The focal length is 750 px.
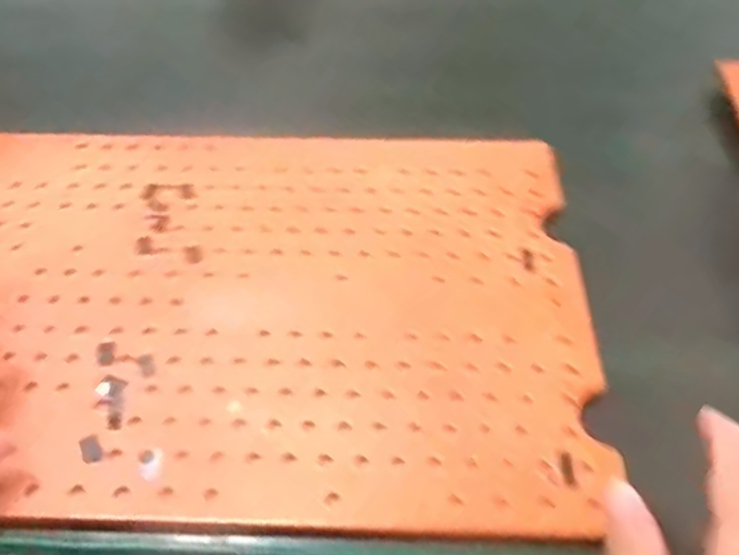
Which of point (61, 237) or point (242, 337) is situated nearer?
point (242, 337)

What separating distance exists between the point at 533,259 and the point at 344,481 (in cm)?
18.6

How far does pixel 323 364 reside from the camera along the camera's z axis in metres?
0.433

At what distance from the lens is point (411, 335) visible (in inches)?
17.59

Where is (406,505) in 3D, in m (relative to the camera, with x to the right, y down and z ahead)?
(0.018, 0.113, 0.389)

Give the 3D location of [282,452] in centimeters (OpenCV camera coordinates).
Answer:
(-4.6, 9.1, 40.2)

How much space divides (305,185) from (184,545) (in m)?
0.245

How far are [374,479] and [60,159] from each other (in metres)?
0.322

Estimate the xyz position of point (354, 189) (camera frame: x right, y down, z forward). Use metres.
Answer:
(-0.011, -0.062, 0.517)

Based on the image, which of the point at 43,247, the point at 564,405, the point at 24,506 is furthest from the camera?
the point at 43,247

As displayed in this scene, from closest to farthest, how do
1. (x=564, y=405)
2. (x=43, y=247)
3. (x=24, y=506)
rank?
(x=24, y=506) < (x=564, y=405) < (x=43, y=247)

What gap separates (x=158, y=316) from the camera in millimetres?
451

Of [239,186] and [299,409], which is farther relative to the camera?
[239,186]

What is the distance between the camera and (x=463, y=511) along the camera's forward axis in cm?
38.8

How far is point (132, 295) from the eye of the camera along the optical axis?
46.0 centimetres

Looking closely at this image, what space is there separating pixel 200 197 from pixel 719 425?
0.339 meters

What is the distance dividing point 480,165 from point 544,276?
10.5 cm

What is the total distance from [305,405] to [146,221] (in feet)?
0.572

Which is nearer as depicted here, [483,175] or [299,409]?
[299,409]

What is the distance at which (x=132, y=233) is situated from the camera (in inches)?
19.21

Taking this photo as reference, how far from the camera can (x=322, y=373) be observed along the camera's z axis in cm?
42.9

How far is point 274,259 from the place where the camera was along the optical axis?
47.7 centimetres

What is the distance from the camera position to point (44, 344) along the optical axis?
0.437 metres
